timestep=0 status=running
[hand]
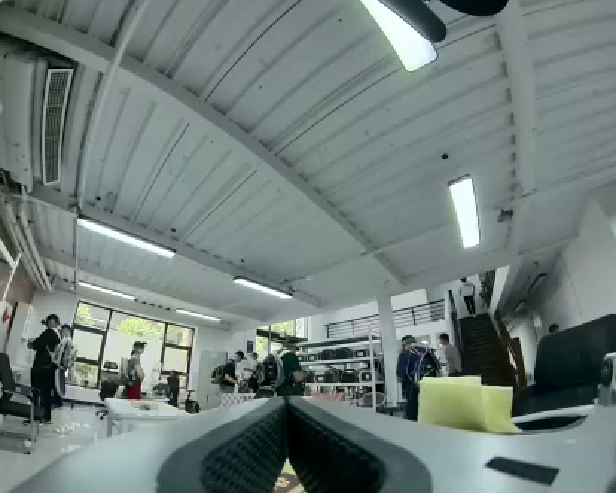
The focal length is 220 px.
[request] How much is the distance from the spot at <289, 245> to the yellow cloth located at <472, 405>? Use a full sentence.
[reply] The direct distance between the spot at <289, 245> and the yellow cloth located at <472, 405> works out to 2.95 meters.
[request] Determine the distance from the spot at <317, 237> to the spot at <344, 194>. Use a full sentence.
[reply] Between the spot at <317, 237> and the spot at <344, 194>, the distance is 0.77 meters.
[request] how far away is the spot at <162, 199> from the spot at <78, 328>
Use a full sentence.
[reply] The actual distance between the spot at <78, 328> and the spot at <162, 199> is close to 4.24 meters.
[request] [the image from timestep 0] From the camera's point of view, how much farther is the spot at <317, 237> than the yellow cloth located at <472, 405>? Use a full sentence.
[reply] The spot at <317, 237> sits deeper in the scene than the yellow cloth located at <472, 405>, by 2.80 meters.
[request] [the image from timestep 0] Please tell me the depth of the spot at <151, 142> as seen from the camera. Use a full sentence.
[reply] The camera is separated from the spot at <151, 142> by 1.59 meters.
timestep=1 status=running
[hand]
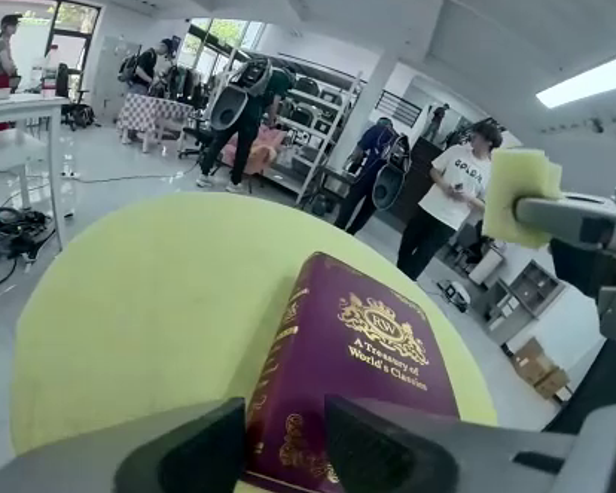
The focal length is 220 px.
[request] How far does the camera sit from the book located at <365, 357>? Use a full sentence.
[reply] The book located at <365, 357> is at a depth of 0.15 meters.
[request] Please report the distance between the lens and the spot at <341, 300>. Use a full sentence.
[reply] The distance between the camera and the spot at <341, 300> comes out to 0.19 meters.
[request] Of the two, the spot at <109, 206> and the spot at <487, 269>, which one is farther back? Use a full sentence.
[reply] Checking the spot at <109, 206> against the spot at <487, 269>, the farther from the camera turns out to be the spot at <487, 269>.
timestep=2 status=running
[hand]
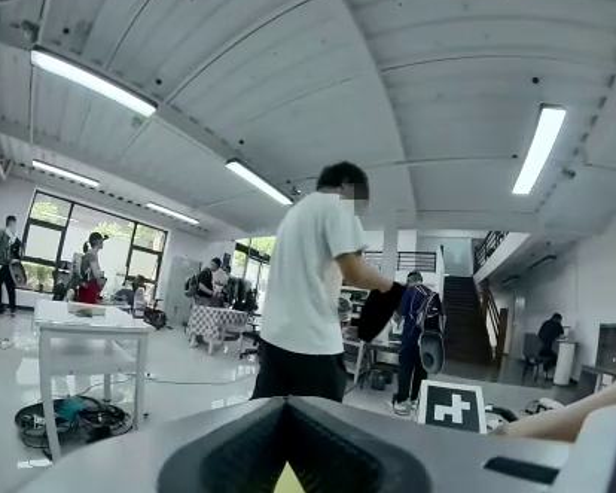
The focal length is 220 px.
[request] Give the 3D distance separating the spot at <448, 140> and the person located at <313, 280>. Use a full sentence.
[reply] The vector from the spot at <448, 140> to the person located at <313, 280> has a length of 2.24 meters.
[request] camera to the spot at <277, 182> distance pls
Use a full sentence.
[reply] Looking through the camera, the spot at <277, 182> is about 3.39 meters away.
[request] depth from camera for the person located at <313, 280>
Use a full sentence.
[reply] From where the picture was taken, the person located at <313, 280> is about 0.83 meters away.
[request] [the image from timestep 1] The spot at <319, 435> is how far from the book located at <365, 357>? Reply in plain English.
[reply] Straight-line distance, the book located at <365, 357> to the spot at <319, 435>: 0.07 meters.
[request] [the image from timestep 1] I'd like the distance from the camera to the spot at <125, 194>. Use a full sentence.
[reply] In camera coordinates, the spot at <125, 194> has a depth of 1.51 meters.
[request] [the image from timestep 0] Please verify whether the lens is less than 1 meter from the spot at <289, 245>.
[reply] Nope
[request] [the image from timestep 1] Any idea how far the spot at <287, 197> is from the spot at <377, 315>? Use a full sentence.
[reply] Taking depth into account, the spot at <287, 197> and the spot at <377, 315> are 3.12 meters apart.
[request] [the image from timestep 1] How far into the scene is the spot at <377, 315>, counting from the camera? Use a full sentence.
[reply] The distance between the lens and the spot at <377, 315> is 0.20 meters.
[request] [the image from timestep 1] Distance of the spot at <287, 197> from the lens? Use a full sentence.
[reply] The depth at the spot at <287, 197> is 3.20 meters.
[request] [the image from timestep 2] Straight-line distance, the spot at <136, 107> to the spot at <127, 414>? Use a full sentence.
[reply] As the crow flies, the spot at <136, 107> to the spot at <127, 414> is 2.39 meters.
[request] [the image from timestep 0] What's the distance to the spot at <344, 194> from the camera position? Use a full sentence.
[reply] The spot at <344, 194> is at a depth of 2.30 meters.
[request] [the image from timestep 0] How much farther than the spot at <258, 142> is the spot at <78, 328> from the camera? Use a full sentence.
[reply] Subtracting the depth of the spot at <258, 142> from that of the spot at <78, 328> gives 1.47 meters.
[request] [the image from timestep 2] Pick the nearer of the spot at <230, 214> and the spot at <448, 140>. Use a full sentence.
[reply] Between the spot at <230, 214> and the spot at <448, 140>, the one that comes first in depth is the spot at <448, 140>.
